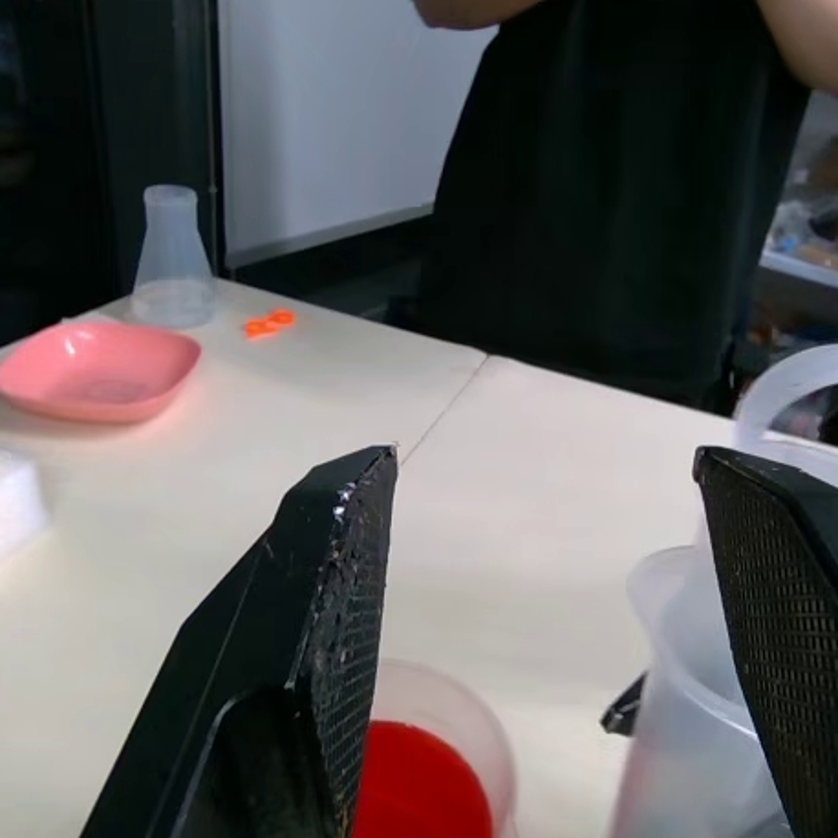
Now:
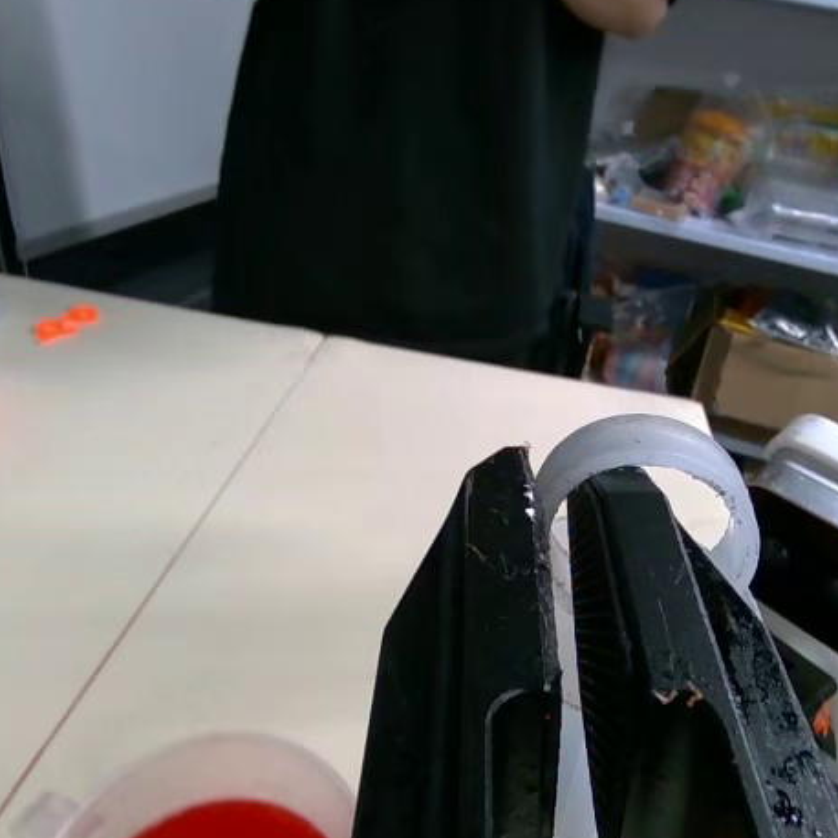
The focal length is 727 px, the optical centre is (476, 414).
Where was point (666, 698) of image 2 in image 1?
on the gripper
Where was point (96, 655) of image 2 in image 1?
hidden
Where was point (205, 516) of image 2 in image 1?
hidden
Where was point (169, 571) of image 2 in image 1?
hidden
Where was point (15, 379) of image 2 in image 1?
[227, 367]
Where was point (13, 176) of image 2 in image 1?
[232, 197]
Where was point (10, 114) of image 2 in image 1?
[237, 144]
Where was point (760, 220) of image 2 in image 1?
out of view
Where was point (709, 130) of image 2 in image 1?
out of view
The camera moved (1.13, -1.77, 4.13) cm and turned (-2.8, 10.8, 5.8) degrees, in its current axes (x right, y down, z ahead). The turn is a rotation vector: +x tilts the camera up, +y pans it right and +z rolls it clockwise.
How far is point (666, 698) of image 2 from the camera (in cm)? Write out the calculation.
In image 1: it moves with the camera, so can't triangulate
Depth by eye ≈ 5.9 cm
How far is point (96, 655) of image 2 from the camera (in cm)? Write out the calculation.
In image 1: hidden, so can't triangulate
Depth by eye ≈ 37.7 cm
